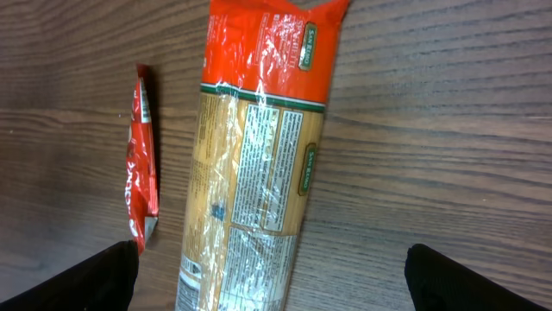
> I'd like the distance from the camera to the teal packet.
I can't answer that: there isn't a teal packet in the photo.
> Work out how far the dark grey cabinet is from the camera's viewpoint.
The camera can't see the dark grey cabinet from here.
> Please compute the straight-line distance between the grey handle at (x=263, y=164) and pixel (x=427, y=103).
The camera can't see the grey handle from here.
> What's the distance from my viewpoint to the pasta packet?
16.6 cm, roughly.
